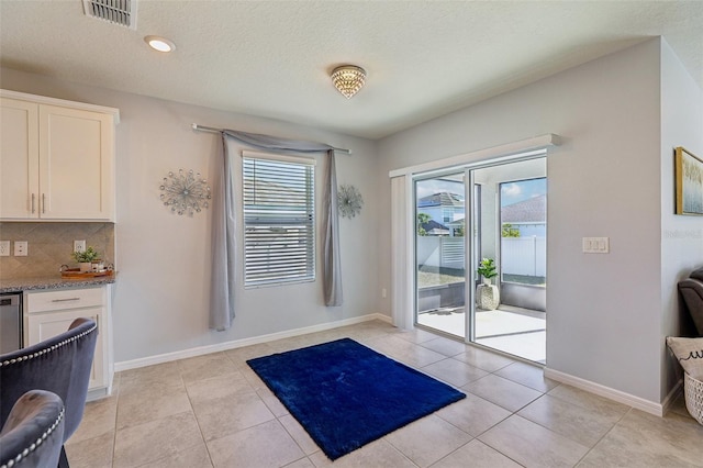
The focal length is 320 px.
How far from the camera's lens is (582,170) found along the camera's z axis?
2607 millimetres

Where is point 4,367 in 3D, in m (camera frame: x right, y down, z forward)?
(-1.23, 0.47, 1.15)

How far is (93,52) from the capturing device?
7.79 feet

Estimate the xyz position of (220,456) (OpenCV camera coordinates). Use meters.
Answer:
(-0.76, 1.29, 1.88)

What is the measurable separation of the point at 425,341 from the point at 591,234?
80.1 inches

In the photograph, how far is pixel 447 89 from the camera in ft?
10.0

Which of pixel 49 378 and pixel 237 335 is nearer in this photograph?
pixel 49 378

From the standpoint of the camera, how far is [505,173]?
3375 millimetres

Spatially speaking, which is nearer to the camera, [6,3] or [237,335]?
[6,3]

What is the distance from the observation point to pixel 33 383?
1189 millimetres

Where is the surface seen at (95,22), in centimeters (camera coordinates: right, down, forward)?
(-162, -134, 204)

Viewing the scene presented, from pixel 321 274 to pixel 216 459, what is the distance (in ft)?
8.26

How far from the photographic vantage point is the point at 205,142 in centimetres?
345

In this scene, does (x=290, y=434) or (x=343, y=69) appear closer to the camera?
(x=290, y=434)

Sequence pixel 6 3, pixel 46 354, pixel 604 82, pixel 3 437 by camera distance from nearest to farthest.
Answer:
pixel 3 437, pixel 46 354, pixel 6 3, pixel 604 82

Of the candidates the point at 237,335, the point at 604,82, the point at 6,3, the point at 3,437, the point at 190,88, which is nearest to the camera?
the point at 3,437

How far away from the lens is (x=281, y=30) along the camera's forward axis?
2150mm

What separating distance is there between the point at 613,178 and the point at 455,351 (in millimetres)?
2140

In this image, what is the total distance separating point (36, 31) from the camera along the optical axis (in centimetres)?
213

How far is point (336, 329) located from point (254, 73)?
3.12 m

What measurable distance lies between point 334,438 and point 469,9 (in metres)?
2.75

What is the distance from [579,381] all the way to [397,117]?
3119 millimetres

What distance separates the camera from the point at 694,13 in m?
2.02
